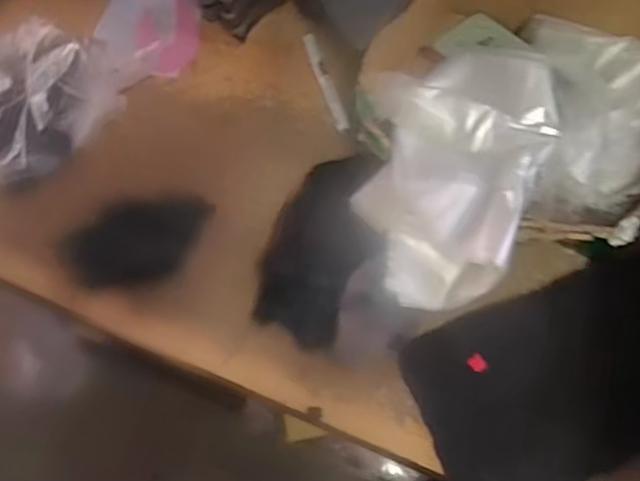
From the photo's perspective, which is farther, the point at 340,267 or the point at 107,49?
the point at 107,49

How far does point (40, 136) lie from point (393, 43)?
15.52 inches

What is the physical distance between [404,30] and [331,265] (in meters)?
0.272

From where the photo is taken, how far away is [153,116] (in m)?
0.716

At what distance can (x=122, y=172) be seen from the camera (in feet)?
2.243

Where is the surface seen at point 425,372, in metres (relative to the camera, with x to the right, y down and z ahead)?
(0.097, 0.121, 0.569)

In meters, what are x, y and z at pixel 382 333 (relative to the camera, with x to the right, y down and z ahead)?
(0.058, 0.086, 0.570)

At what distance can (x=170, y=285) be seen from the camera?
65.4cm

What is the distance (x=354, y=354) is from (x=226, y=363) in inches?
4.97

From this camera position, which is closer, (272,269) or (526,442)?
(526,442)

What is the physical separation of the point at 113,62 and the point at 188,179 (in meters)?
0.185

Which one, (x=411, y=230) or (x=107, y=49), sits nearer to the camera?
(x=411, y=230)

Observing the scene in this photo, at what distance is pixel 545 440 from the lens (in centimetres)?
52.4

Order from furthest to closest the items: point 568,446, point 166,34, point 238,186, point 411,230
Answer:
point 166,34, point 238,186, point 411,230, point 568,446

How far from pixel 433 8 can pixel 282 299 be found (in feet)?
1.247

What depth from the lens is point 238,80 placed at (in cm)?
75.8

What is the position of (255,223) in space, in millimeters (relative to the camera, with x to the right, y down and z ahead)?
(-69, -19, 663)

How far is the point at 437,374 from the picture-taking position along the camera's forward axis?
569 millimetres

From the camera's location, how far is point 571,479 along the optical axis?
50.5 centimetres

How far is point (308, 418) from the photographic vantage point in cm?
57.0

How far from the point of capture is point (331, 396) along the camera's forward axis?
568mm

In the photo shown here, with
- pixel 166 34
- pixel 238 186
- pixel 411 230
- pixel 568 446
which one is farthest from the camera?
pixel 166 34

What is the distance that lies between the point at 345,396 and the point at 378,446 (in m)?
0.052
